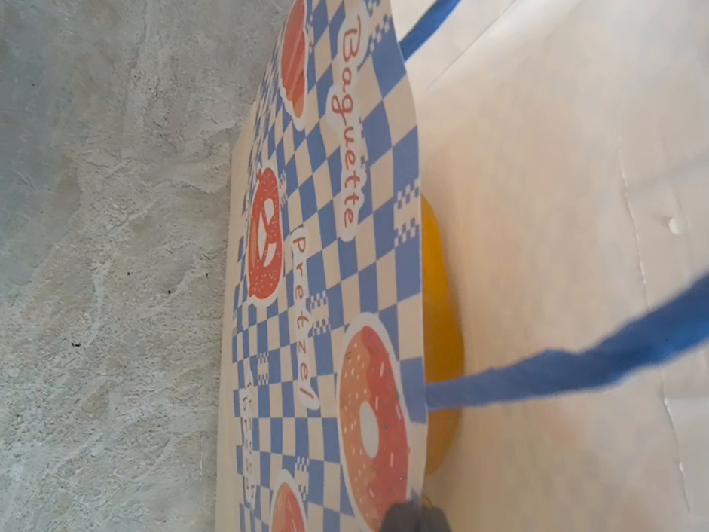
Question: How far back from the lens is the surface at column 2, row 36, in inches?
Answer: 13.5

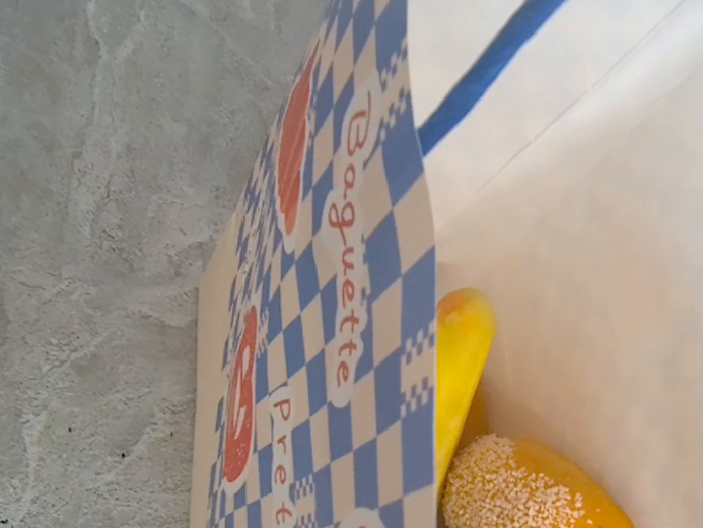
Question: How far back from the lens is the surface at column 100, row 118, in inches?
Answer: 16.2

